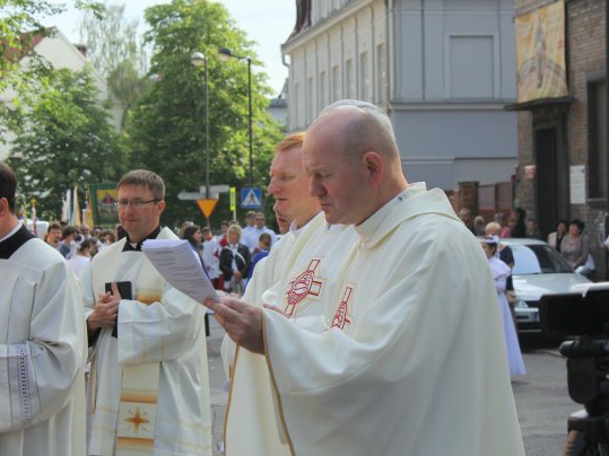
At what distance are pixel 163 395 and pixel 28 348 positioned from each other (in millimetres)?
1817

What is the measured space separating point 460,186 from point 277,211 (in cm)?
3170

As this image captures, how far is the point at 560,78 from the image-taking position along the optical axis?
94.3ft

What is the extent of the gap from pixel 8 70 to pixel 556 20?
511 inches

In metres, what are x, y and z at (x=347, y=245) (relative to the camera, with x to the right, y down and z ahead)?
(0.16, 0.07, 4.68)

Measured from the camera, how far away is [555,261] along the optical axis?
18.9m

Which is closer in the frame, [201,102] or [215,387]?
[215,387]

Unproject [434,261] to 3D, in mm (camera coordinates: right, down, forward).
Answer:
(388, 99, 3647)

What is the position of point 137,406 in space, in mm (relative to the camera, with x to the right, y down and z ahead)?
(-933, 999, 6812)

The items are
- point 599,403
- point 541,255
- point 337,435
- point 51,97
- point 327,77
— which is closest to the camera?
point 337,435

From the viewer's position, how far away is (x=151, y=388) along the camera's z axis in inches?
270

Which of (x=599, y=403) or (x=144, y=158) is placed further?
(x=144, y=158)

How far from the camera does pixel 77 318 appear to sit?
5.32m

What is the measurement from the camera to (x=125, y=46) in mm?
77568

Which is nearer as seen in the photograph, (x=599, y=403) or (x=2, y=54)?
(x=599, y=403)

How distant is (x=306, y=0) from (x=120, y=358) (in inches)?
2139

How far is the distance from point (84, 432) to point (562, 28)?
24538 mm

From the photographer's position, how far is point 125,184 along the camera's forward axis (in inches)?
275

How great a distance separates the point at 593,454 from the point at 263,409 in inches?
53.0

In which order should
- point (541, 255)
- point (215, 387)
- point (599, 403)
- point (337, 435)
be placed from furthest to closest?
point (541, 255) → point (215, 387) → point (599, 403) → point (337, 435)

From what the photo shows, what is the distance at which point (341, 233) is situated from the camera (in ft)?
15.8

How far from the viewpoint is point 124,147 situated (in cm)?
6258

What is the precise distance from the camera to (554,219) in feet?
99.7
